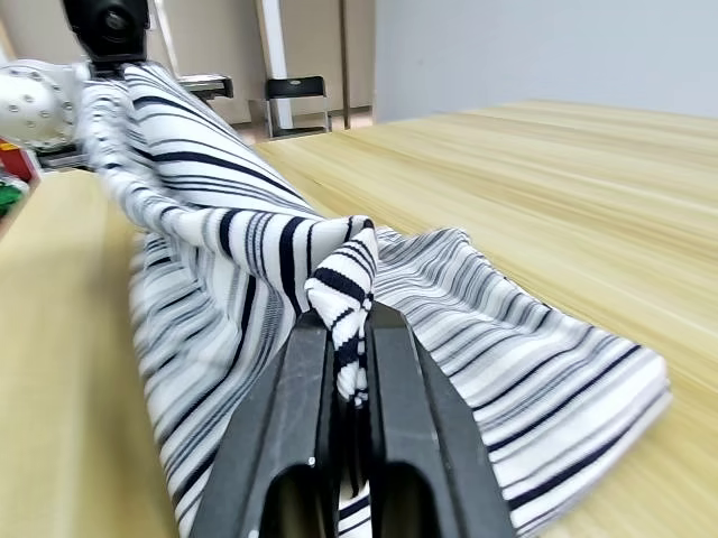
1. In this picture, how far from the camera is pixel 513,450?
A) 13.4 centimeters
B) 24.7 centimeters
A
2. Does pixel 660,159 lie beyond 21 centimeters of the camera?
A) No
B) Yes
B
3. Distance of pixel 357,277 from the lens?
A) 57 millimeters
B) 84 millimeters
B
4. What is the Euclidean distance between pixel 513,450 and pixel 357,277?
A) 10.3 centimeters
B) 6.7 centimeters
A
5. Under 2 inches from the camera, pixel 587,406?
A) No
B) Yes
A
